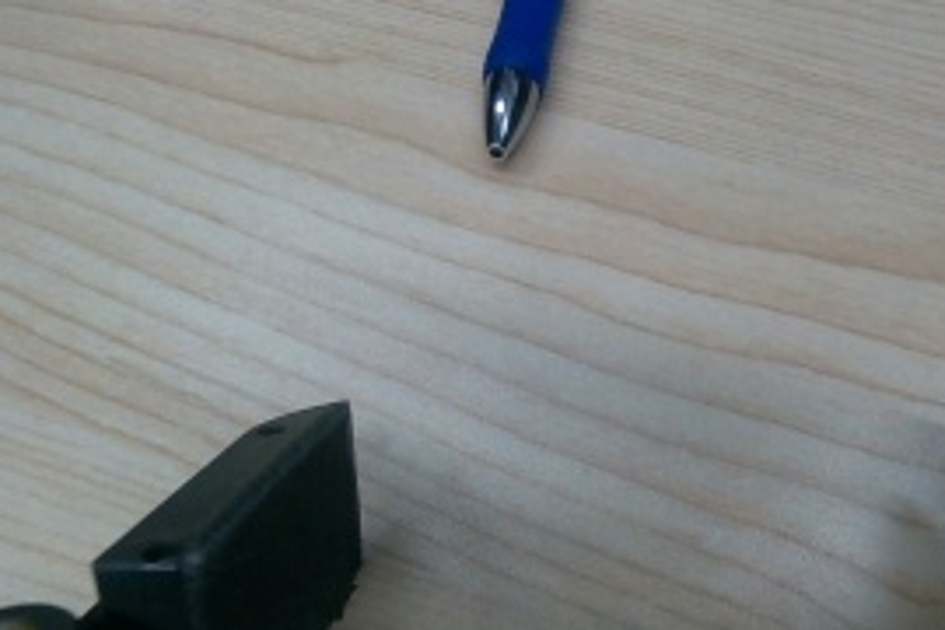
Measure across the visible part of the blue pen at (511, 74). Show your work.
Actual size ≈ 1.1 cm
Edge pixels: (484, 69), (542, 81)
Size in pixels = √((542 - 484)² + (81 - 69)²) = 59 px
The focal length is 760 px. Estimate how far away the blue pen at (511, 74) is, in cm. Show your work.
Distance from the camera = focal length × actual size / size in pixels = 760 × 1.1 / 59 = 14.2 cm
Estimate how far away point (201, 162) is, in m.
0.14
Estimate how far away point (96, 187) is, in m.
0.13
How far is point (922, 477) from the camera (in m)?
0.11
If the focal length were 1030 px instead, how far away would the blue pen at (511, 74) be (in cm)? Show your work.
Distance from the camera = focal length × actual size / size in pixels = 1030 × 1.1 / 59 = 19.2 cm
